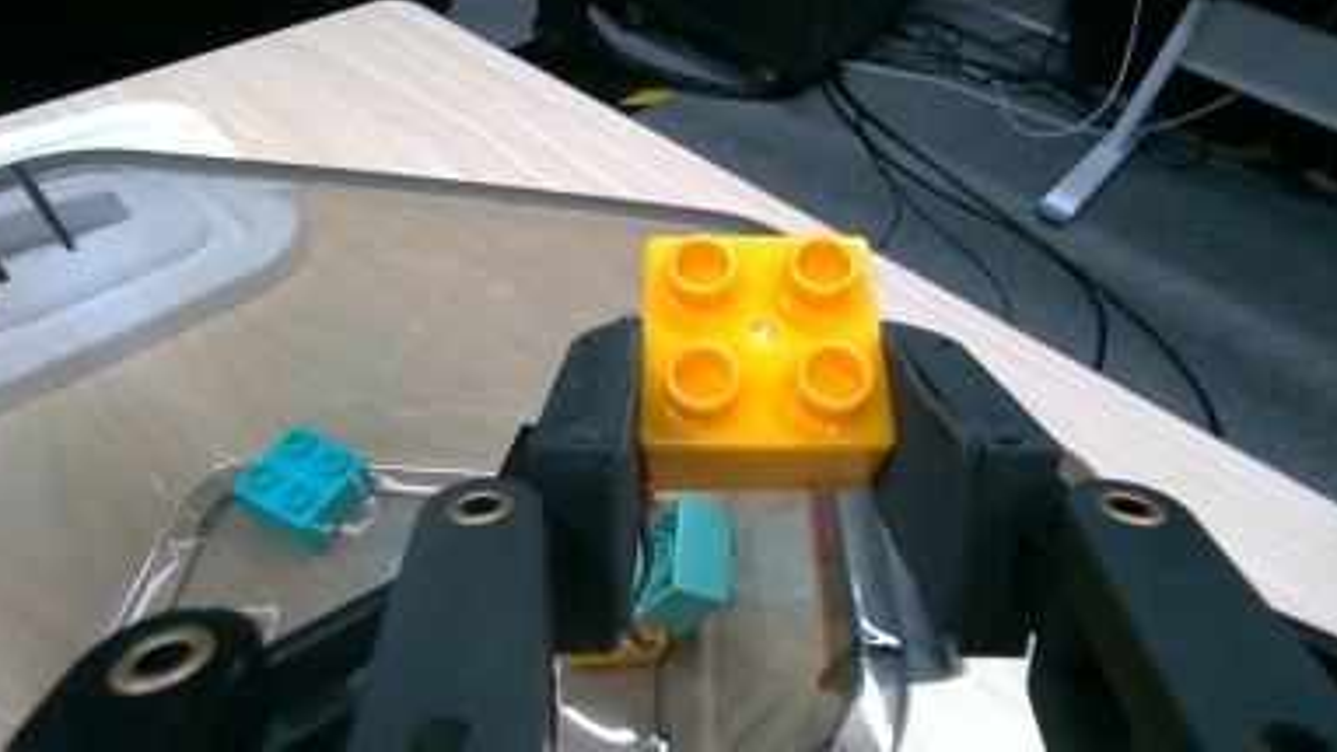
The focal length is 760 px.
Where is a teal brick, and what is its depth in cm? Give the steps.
Position in the image: (299, 484)
Opposite edges: (270, 453), (345, 521)
Apparent size = √((345 - 270)² + (521 - 453)²) = 101 px
Physical size ≈ 3.6 cm
Distance = focal length × physical size / apparent size = 760 × 3.6 / 101 = 27.1 cm
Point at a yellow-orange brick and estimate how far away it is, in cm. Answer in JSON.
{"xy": [761, 365], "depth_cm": 9.7}
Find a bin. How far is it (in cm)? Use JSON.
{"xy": [393, 288], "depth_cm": 24.6}
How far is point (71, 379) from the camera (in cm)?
22.9
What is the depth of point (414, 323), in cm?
25.7
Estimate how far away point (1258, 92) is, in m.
1.585
